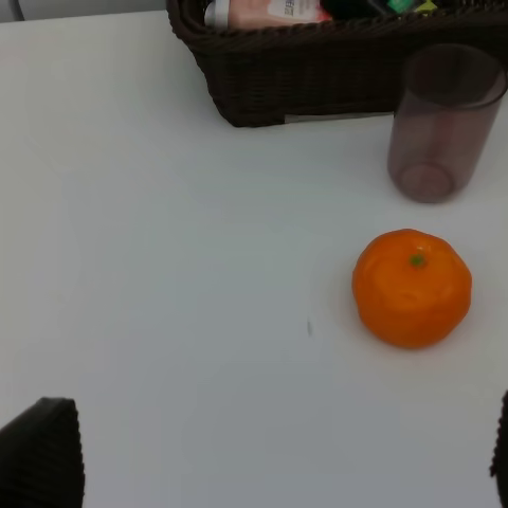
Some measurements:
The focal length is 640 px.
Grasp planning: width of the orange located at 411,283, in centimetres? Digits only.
7.4
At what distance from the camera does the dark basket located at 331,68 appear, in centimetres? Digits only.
50.6
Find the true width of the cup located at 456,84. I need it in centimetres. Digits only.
6.5
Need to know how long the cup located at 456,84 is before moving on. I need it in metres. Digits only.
0.113
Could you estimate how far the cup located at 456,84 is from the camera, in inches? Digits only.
17.7
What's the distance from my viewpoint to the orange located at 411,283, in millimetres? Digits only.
394
